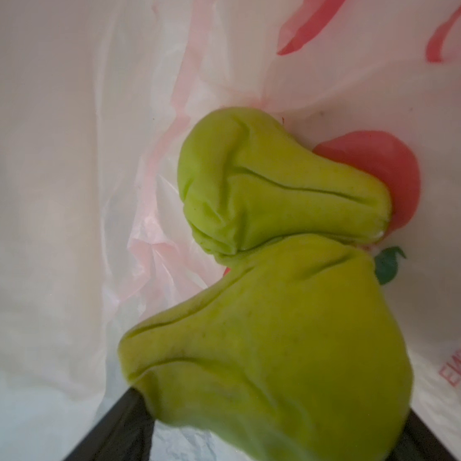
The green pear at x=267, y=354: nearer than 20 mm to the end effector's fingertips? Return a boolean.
false
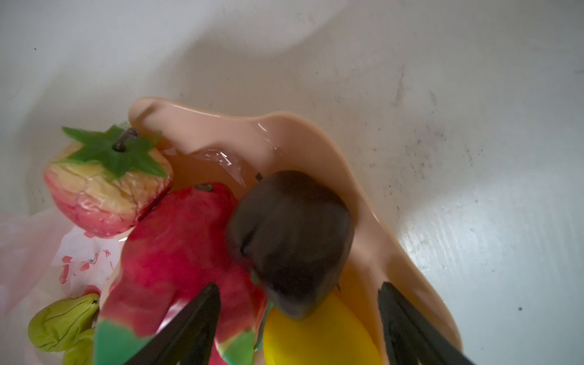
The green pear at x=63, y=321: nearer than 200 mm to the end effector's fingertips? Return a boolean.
false
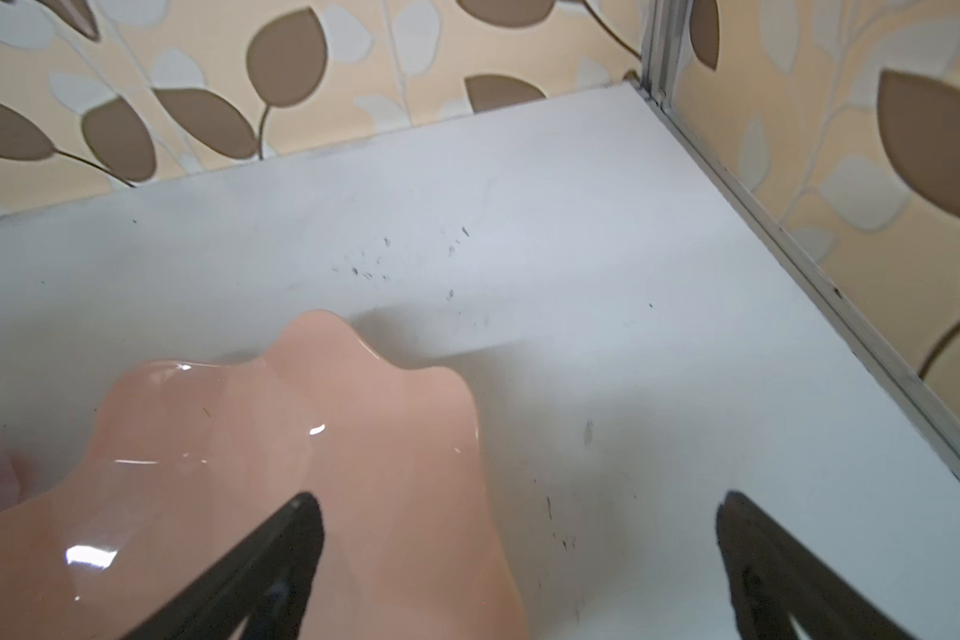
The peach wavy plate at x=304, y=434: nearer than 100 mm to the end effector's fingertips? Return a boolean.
false
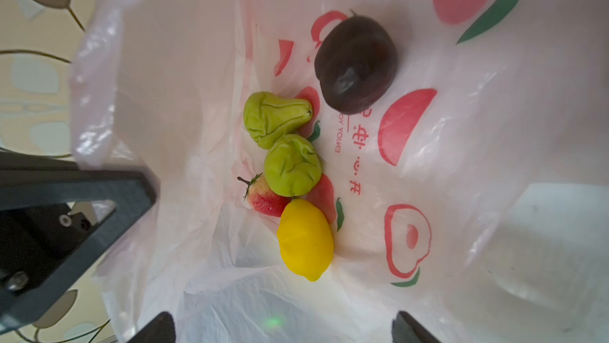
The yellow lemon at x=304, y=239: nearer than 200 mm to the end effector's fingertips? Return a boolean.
true
